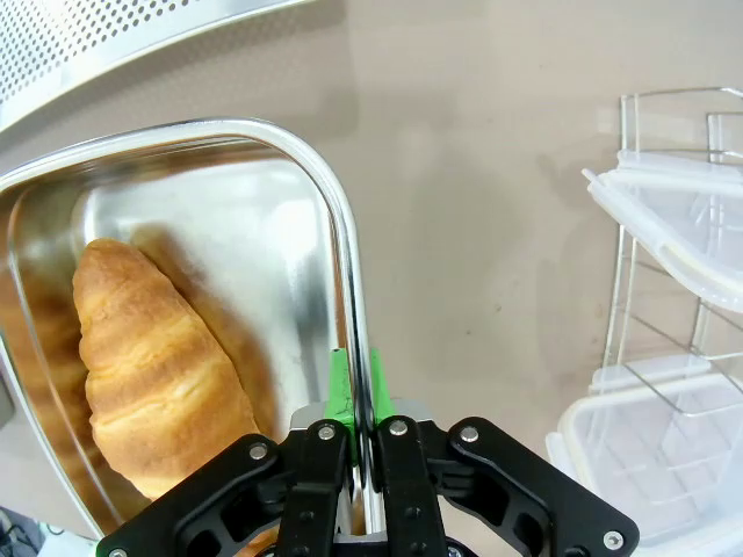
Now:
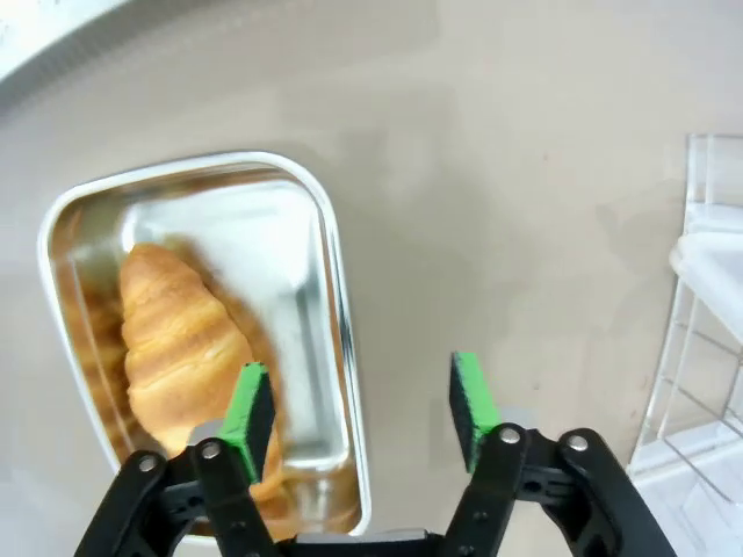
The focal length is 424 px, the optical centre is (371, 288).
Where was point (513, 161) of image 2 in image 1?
[462, 125]
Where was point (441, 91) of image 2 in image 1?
[402, 75]
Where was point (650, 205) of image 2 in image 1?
[586, 156]
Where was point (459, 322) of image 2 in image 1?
[427, 254]
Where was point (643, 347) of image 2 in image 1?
[593, 278]
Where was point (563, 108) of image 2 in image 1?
[501, 81]
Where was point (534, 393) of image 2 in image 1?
[497, 317]
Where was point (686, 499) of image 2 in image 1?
[663, 435]
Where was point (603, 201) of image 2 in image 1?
[541, 153]
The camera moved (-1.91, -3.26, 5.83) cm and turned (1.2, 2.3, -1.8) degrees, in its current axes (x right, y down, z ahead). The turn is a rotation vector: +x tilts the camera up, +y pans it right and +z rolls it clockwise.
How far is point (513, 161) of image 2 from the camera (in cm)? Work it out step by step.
Same point in image 1: (462, 125)
Lens distortion: too large to triangulate
Estimated depth ≈ 18.9 cm
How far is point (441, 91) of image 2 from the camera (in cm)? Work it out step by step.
Same point in image 1: (402, 75)
Lens distortion: too large to triangulate
Estimated depth ≈ 18.0 cm
